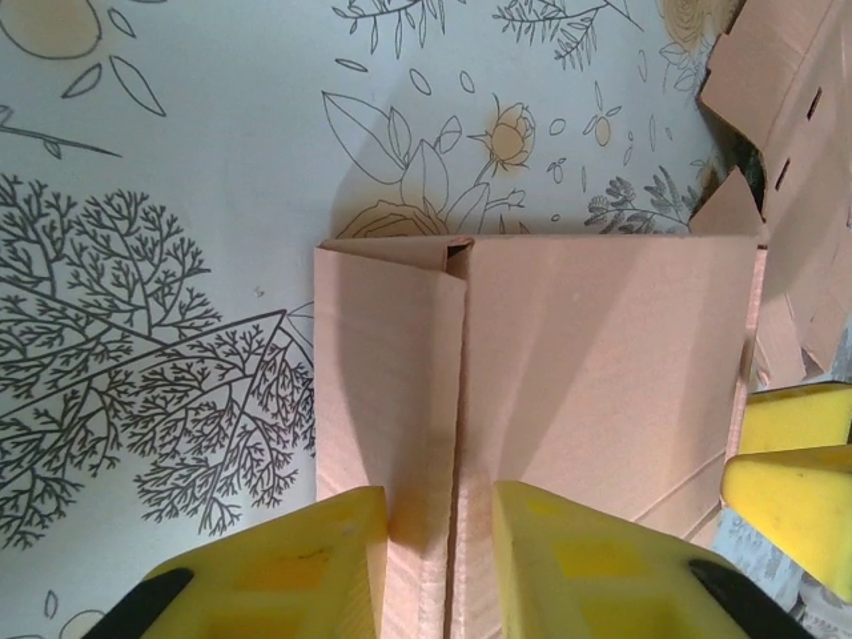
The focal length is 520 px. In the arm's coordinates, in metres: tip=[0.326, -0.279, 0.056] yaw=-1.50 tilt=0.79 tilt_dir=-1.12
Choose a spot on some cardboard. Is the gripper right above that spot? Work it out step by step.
Cardboard: at (602, 345)
Spot straight below the gripper: (440, 510)
Gap right in the picture ~ 0.046 m
Gap up in the picture ~ 0.024 m
Picture right, in the arm's axes = (cos(yaw), sin(yaw)) = (cos(-1.50), sin(-1.50)) = (0.071, -0.997)
Picture up, in the arm's axes = (-sin(yaw), cos(yaw)) = (0.997, 0.071)
Move = gap right * picture right + gap up * picture up = 0.046 * (0.071, -0.997) + 0.024 * (0.997, 0.071) = (0.027, -0.044) m
Target = tip + move = (0.326, -0.279) + (0.027, -0.044) = (0.353, -0.323) m
Distance to move = sqrt(0.027**2 + (-0.044)**2) = 0.052 m
Lined up (within 0.02 m)? 0.052 >= 0.02, so no
